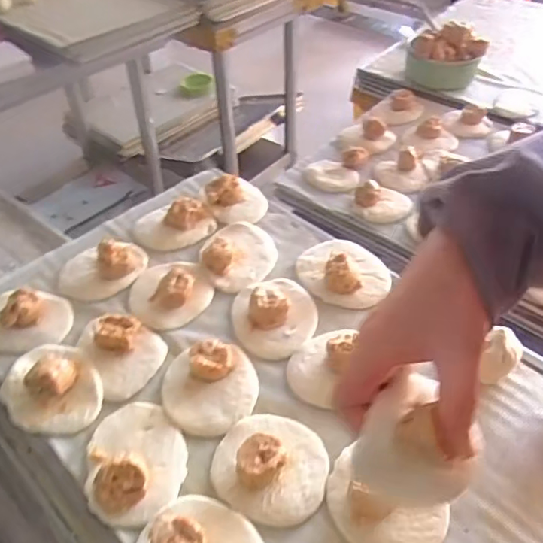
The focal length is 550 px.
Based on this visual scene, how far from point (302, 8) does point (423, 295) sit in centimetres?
169.2

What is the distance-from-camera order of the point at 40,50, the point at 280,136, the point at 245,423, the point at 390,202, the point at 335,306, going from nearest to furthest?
1. the point at 245,423
2. the point at 335,306
3. the point at 390,202
4. the point at 40,50
5. the point at 280,136

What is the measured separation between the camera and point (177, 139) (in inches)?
85.83

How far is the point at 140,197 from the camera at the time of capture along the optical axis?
1.996 meters

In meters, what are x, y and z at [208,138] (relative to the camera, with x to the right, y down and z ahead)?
(-0.250, -0.529, 2.208)

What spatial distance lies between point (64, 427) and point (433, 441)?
0.338 meters

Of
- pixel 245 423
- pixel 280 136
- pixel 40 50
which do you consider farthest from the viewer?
pixel 280 136

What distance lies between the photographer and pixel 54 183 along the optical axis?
2299mm

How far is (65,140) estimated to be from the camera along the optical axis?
92.57 inches

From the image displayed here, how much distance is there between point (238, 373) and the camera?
0.530 meters

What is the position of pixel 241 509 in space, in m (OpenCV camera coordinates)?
(-0.024, 0.190, 0.443)

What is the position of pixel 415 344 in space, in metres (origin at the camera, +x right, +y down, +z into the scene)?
(0.080, 0.041, 0.309)

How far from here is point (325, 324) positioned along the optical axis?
57.9 cm

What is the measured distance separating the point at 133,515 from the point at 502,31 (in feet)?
4.369

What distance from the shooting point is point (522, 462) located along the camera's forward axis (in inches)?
18.39

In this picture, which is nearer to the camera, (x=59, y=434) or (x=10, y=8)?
(x=59, y=434)

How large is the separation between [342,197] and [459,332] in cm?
58.4

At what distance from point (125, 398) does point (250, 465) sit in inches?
5.90

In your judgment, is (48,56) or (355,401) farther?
(48,56)

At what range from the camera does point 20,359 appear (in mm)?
542

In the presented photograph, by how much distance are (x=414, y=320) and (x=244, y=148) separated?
70.80 inches

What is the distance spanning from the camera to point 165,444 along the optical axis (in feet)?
1.579

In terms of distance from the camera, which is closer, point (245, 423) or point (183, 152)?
point (245, 423)
